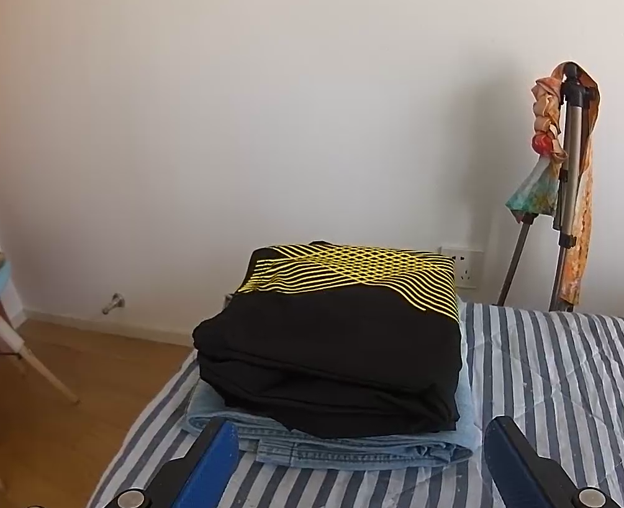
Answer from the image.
Input: Order the spot at (274, 149) and the bed @ (587, 403) by distance to the camera: which is closest?
Output: The bed @ (587, 403)
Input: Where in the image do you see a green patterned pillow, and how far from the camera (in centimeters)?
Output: No green patterned pillow in this image
Input: Estimate depth: the spot at (416, 325).
Output: About 34.7cm
